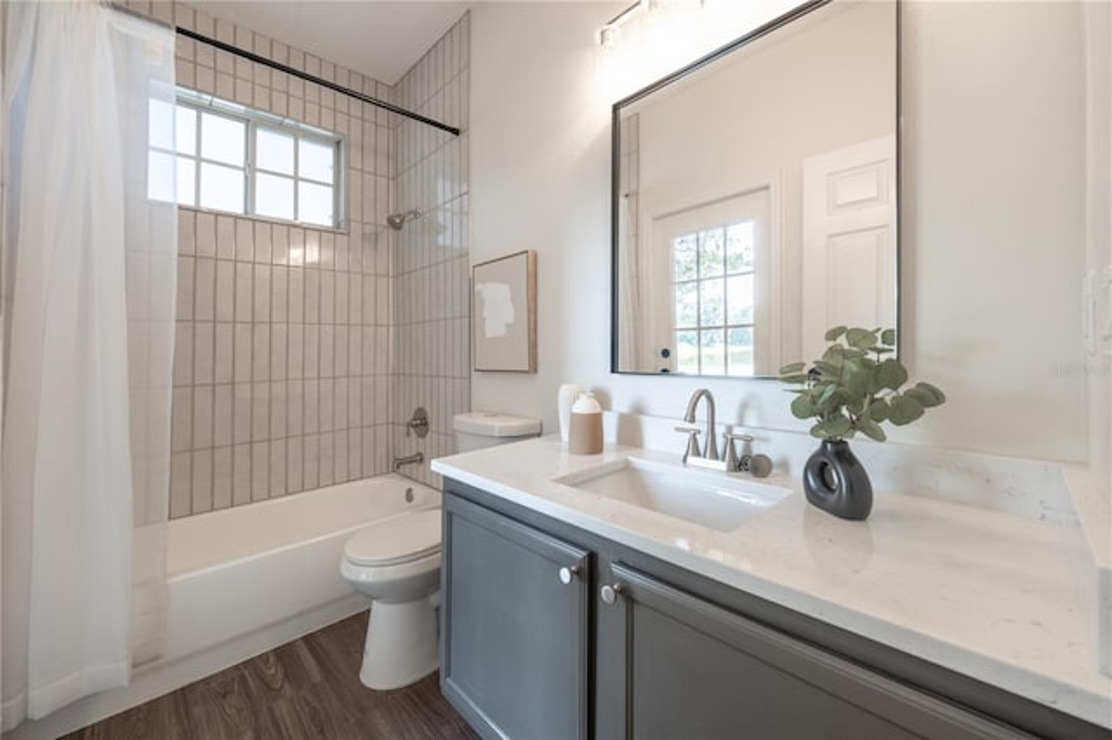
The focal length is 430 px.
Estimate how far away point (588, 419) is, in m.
1.322
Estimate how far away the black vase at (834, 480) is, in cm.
80.1
